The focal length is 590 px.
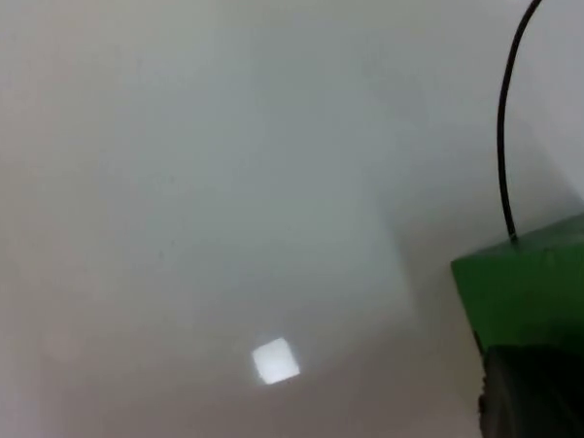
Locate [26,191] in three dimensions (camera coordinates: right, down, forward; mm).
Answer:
(-53, -5, 120)

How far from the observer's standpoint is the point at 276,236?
13.5 centimetres

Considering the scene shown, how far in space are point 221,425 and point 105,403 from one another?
0.024 m

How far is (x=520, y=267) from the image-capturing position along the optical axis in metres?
0.118

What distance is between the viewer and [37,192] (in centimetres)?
12.0

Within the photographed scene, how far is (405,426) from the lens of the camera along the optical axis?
136mm

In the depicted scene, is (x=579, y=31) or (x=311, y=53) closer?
(x=311, y=53)

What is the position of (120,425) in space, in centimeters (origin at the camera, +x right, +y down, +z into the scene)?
(-3.4, 4.1, 11.8)

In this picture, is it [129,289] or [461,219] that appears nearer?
[129,289]

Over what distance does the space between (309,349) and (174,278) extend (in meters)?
0.034

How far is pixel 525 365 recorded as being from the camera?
0.106 metres

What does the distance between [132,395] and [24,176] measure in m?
0.049

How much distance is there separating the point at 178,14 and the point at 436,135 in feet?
0.228

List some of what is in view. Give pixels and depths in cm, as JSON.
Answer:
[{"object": "cube", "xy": [538, 292], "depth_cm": 11.4}]

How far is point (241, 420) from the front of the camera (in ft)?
0.411

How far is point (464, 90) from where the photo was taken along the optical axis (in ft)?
0.518

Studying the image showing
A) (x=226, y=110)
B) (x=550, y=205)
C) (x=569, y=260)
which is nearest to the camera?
(x=569, y=260)

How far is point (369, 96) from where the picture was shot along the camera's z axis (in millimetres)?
149
